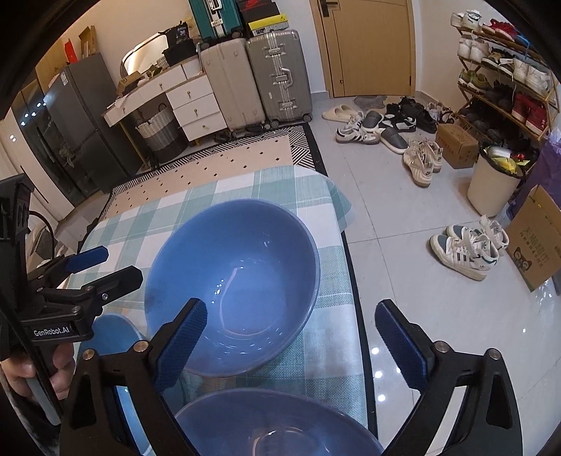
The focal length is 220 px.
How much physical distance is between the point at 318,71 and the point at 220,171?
1.45 meters

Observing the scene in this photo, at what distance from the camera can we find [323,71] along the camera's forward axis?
5.305 feet

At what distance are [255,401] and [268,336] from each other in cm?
8.1

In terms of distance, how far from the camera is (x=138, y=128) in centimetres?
136.7

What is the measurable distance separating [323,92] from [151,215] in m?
2.13

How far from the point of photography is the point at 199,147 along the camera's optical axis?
1.72 metres

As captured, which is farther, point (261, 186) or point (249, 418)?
point (261, 186)

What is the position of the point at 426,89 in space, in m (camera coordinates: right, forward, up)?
(1.441, 1.491, 1.620)

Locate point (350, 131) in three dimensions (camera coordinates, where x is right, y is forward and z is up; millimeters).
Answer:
(398, 1265, 751)

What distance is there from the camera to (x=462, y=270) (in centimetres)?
65.2

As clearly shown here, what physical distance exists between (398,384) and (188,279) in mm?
688

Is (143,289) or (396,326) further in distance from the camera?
(143,289)

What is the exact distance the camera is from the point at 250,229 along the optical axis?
0.25 meters

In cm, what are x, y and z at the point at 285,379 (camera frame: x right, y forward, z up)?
(-0.6, 20.6, -15.3)

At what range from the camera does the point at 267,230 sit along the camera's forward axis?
241 millimetres

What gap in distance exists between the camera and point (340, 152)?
1248 millimetres

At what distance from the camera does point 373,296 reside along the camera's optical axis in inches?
28.60

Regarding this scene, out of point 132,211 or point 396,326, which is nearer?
point 396,326

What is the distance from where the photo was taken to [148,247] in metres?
0.37

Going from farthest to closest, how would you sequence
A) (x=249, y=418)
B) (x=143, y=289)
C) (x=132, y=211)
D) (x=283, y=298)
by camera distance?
(x=132, y=211)
(x=143, y=289)
(x=283, y=298)
(x=249, y=418)

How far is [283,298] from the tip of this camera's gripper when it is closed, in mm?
112

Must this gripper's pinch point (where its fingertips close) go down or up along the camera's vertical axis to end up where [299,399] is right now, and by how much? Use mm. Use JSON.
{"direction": "down", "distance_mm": 72}

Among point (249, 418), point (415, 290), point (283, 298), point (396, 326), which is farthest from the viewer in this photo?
point (415, 290)

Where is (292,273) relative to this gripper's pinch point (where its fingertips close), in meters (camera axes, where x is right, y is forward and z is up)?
(0.001, 0.102, 0.004)

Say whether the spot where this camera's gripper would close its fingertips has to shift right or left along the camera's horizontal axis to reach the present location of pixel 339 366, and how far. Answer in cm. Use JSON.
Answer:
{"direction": "right", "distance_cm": 5.3}

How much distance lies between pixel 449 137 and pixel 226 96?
5.255ft

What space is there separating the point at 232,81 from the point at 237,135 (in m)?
0.49
